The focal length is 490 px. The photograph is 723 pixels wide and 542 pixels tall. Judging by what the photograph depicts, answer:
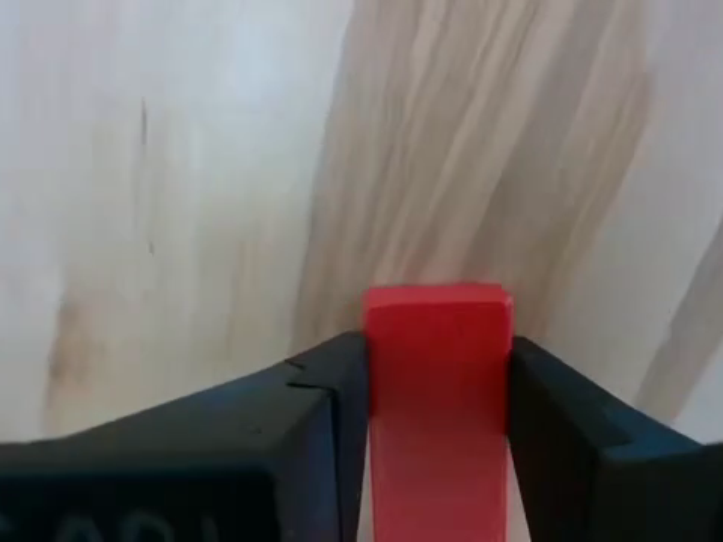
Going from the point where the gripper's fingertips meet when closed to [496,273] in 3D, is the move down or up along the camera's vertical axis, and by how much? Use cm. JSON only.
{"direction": "up", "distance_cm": 2.0}

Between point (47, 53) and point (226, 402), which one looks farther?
point (47, 53)

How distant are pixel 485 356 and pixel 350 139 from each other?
0.169 feet

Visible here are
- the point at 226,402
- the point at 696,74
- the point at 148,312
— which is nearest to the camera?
the point at 226,402

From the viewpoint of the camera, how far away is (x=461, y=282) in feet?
0.340

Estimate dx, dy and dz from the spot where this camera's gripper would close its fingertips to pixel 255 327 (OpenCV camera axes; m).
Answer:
(-0.039, -0.008, 0.002)

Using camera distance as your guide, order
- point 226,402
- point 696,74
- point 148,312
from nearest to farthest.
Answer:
point 226,402 < point 696,74 < point 148,312

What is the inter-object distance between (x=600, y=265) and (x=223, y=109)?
0.085 meters

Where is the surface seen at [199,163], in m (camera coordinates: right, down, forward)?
(-0.034, -0.022, 0.104)

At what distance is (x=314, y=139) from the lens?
0.101m

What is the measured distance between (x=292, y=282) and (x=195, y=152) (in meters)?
0.034

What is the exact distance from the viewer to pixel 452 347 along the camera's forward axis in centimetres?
9.6

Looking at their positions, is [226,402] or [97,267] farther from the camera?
[97,267]

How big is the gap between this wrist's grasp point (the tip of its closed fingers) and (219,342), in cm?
4.8

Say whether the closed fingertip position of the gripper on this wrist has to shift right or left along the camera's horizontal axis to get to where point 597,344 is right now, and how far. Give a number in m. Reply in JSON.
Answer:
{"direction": "right", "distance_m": 0.036}

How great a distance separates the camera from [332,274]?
0.349 feet

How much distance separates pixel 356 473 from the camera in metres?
0.086

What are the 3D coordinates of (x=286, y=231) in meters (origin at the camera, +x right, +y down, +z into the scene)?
(-0.016, -0.008, 0.105)

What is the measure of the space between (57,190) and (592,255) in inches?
4.52

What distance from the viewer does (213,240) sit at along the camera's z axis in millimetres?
107

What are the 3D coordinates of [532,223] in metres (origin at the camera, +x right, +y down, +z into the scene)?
(0.036, -0.010, 0.100)

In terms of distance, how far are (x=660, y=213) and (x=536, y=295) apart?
1.19 inches

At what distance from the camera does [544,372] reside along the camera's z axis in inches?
3.23

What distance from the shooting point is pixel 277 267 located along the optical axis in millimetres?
107

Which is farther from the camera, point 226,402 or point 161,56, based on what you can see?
point 161,56

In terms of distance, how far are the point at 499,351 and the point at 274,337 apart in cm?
4.9

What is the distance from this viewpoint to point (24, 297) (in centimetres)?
11.4
